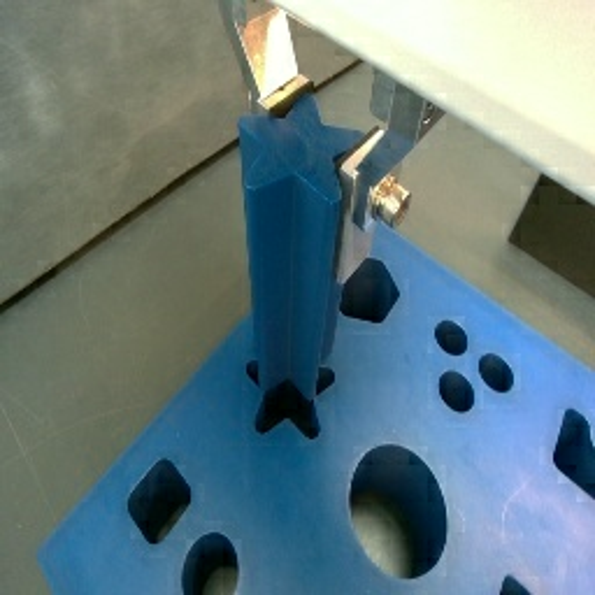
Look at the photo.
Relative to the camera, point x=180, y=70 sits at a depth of 32.8cm.
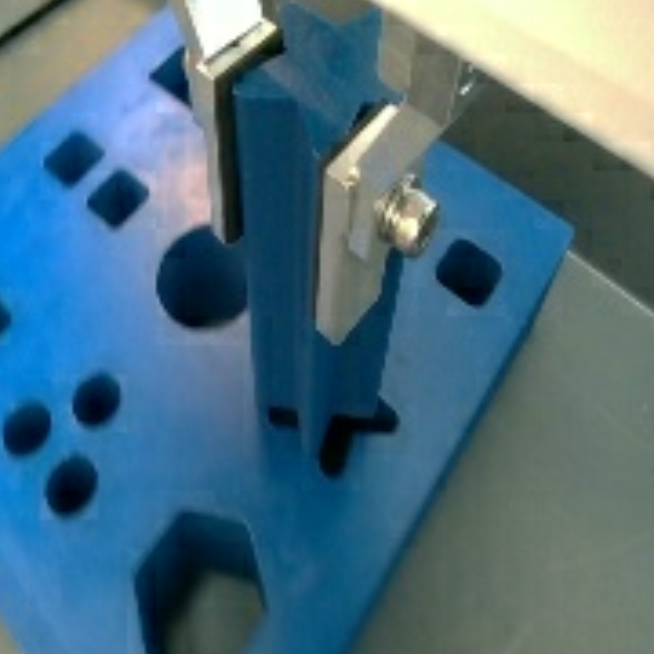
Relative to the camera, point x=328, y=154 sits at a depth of 11.7cm.
